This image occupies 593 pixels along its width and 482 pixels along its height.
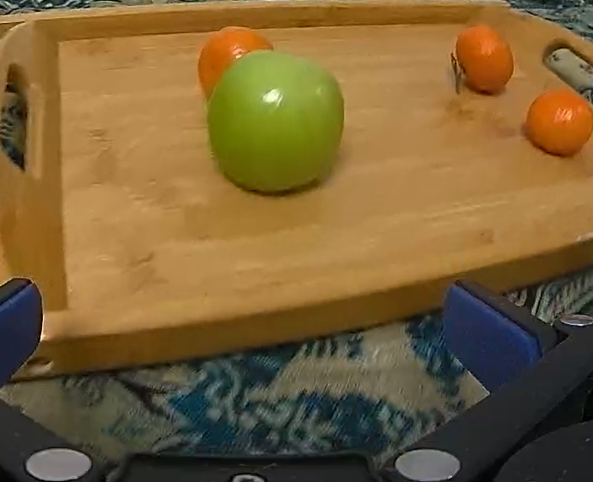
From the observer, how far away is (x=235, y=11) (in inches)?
15.54

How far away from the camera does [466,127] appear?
0.34 m

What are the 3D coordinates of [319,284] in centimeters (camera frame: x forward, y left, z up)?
(21.4, -0.8, -1.5)

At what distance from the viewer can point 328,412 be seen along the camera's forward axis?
0.699ft

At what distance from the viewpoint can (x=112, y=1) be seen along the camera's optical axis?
450mm

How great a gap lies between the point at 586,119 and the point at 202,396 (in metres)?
0.25

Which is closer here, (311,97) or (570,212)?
(311,97)

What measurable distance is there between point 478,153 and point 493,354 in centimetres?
22.3

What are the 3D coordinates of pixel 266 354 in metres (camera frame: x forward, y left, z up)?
(0.226, 0.010, -0.041)

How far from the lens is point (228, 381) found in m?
0.21

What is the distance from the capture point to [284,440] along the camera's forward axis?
20.2cm

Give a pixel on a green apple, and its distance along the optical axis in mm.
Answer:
[276,120], 250 mm

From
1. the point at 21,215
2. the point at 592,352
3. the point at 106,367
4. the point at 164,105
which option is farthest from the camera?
the point at 164,105

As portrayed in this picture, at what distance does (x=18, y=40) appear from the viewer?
1.019 ft

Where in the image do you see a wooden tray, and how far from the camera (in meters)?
(166, 241), 0.248 meters

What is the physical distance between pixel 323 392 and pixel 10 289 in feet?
0.41

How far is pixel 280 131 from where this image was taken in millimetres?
251

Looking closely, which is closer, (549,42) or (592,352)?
(592,352)

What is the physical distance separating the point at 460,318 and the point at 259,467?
2.93 inches
